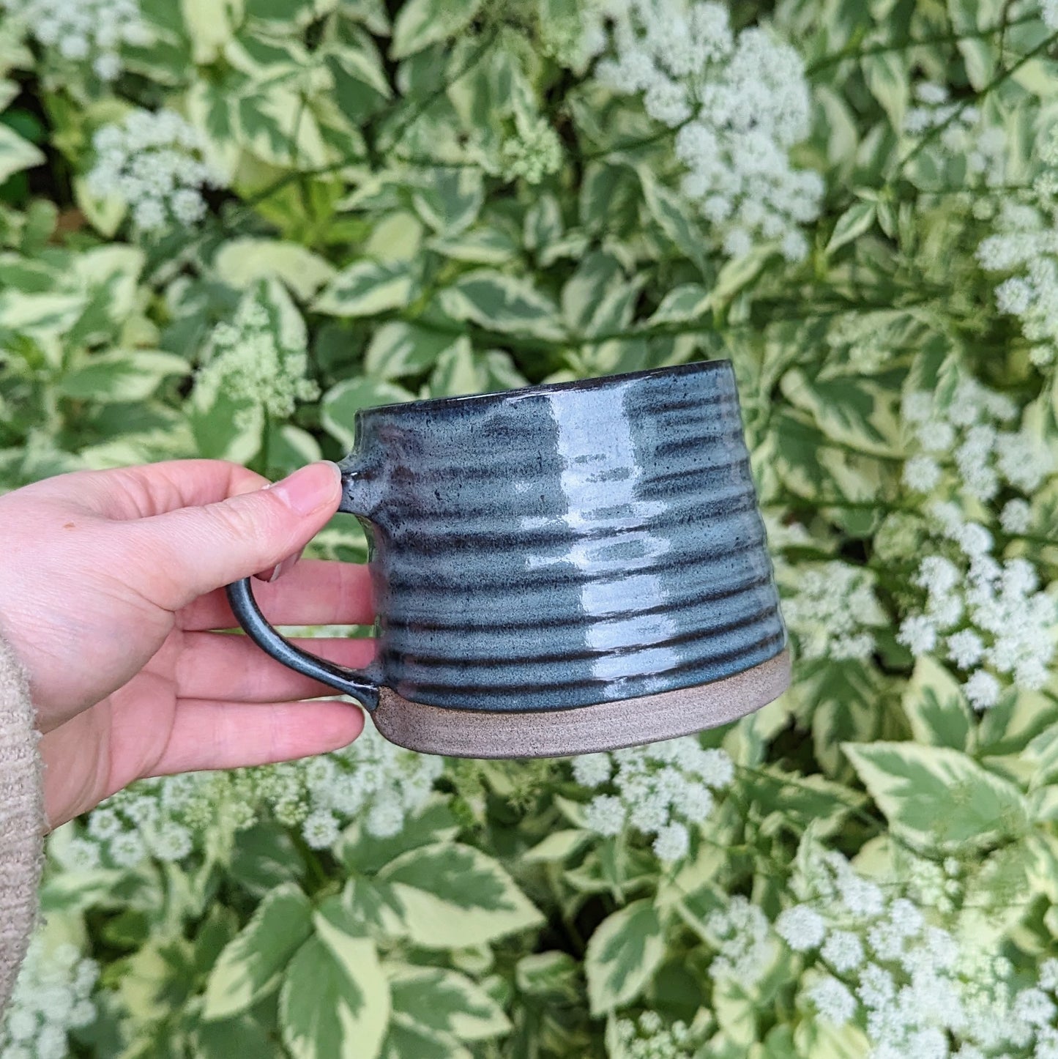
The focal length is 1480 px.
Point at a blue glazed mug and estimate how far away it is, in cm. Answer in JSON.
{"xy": [559, 567], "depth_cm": 36.8}
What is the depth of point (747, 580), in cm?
38.8
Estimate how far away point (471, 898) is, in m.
0.512
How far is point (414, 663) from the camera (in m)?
0.389
